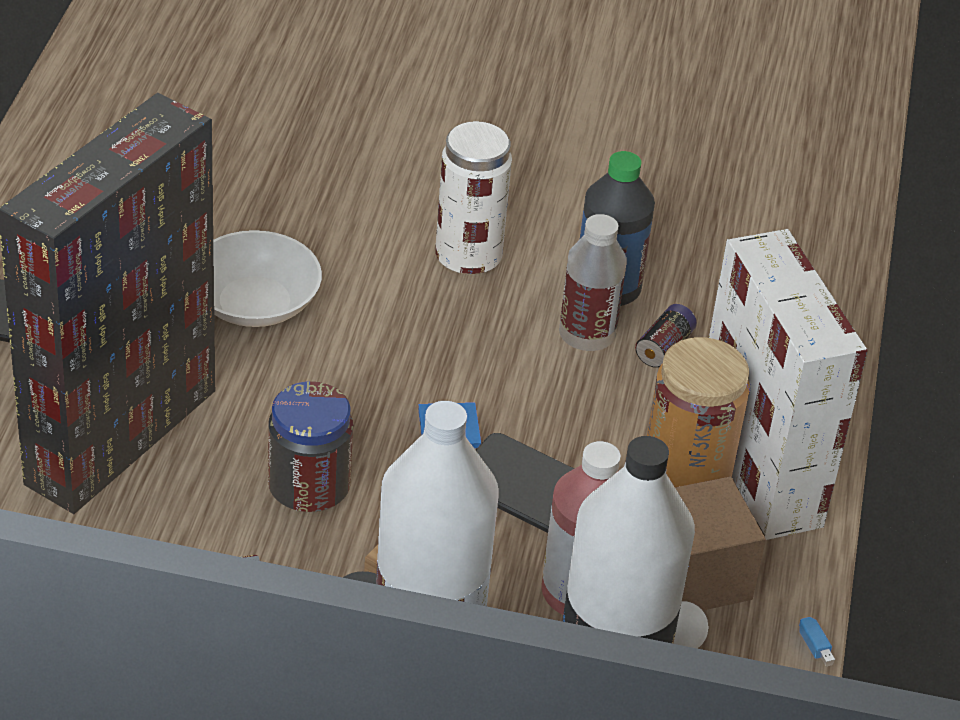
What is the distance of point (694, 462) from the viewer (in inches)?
80.17

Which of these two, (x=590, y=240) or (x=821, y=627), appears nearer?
(x=821, y=627)

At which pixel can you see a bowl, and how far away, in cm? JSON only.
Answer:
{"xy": [262, 278], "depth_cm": 227.1}

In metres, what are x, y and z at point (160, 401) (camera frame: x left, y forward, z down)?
(0.281, 2.080, 0.037)

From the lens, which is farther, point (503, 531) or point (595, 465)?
point (503, 531)

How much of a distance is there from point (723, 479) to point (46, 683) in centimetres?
82.7

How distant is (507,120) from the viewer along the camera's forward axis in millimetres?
2484

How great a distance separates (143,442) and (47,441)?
11.4cm

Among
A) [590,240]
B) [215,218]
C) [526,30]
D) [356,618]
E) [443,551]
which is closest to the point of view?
[356,618]

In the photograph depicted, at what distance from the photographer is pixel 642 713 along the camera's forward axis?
48.71 inches

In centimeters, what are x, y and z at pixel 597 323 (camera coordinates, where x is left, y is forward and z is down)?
(-11.0, 221.0, -3.4)

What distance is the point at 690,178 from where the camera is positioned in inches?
95.82

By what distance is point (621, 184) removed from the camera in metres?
2.20

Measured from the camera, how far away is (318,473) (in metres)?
2.02

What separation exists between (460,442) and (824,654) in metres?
0.43

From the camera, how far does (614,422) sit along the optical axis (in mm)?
2166

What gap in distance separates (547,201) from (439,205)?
0.536 ft

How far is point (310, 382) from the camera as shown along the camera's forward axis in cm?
203.6
